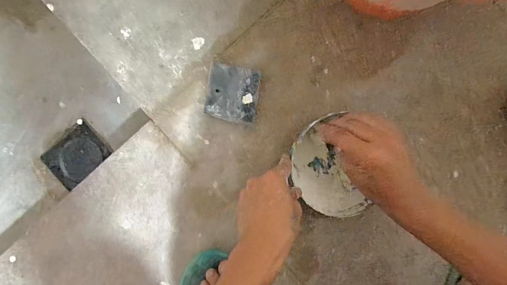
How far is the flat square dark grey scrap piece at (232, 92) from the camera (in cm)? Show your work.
Edges: (237, 66), (227, 121)
Actual span ≈ 8.2 cm
Span in the image = √((237 - 227)² + (121 - 66)²) = 56 px
Focal length ≈ 310 px
Depth = focal length · actual span / span in the image = 310 · 8.2 / 56 = 45.4 cm
